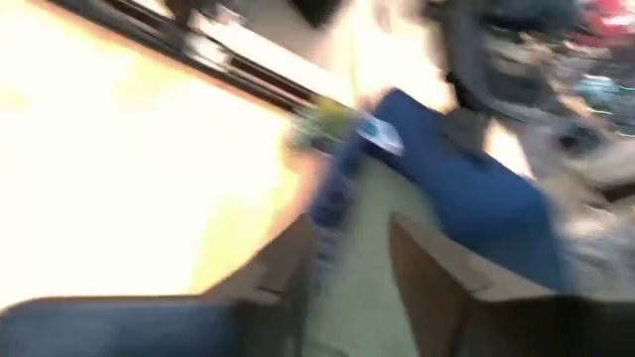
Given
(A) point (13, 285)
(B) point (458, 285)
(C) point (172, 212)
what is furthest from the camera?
(C) point (172, 212)

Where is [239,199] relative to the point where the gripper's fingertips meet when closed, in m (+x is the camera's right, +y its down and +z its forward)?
(-0.137, 0.014, 0.409)

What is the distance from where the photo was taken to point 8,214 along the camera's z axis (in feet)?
1.152

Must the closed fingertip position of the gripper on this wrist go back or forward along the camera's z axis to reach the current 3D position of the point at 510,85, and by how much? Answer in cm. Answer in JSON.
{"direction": "forward", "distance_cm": 22.6}

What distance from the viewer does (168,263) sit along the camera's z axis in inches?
16.39

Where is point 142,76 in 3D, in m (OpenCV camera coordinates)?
(-0.292, -0.171, 0.529)

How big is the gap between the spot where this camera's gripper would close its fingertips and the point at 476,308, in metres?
0.056

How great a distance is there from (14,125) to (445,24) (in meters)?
0.522

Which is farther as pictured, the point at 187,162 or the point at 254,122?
the point at 254,122

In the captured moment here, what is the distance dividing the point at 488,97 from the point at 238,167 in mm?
385

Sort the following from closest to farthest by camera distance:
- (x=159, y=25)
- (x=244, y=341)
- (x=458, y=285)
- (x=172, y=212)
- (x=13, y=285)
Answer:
(x=244, y=341), (x=458, y=285), (x=13, y=285), (x=172, y=212), (x=159, y=25)

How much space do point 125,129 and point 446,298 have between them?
20.47 inches

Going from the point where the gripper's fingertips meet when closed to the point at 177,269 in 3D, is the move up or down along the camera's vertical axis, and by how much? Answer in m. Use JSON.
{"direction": "down", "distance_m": 0.099}

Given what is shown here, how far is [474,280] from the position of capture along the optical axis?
62mm

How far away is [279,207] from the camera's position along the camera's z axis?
1.820 ft

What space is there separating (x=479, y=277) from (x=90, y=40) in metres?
0.643

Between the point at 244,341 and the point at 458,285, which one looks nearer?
the point at 244,341

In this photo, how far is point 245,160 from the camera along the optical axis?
22.15 inches

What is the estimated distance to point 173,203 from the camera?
1.500ft

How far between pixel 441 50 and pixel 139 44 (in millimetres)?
502

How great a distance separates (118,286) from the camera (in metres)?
0.375

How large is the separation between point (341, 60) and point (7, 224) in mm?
795

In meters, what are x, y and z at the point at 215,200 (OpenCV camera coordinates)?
(-0.158, 0.033, 0.495)

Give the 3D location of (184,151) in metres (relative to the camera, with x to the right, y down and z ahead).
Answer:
(-0.212, -0.045, 0.506)

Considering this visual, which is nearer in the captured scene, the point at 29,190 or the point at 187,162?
the point at 29,190

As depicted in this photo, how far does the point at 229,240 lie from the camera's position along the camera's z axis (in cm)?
47.6

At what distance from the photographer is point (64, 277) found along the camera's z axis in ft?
1.156
